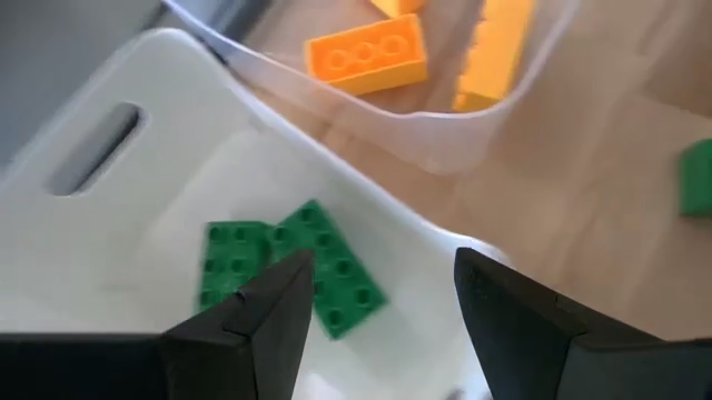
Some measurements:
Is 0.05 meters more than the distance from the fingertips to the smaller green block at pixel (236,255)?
No
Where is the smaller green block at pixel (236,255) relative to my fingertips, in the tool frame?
Left: 0.073 meters, down: 0.032 meters, forward: 0.067 meters
